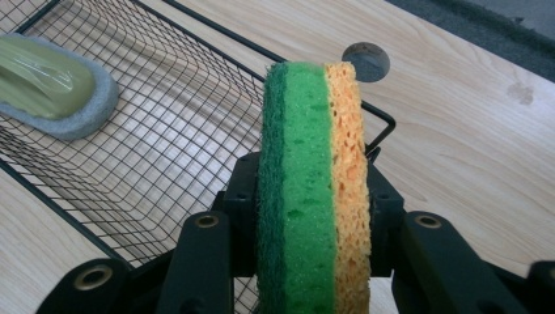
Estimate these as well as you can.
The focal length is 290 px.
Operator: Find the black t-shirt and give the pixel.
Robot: Not visible.
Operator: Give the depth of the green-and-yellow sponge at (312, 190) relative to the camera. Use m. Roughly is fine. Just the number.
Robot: 0.07
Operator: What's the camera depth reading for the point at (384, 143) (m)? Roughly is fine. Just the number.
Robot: 0.26
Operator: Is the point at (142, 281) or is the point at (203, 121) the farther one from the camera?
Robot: point at (203, 121)
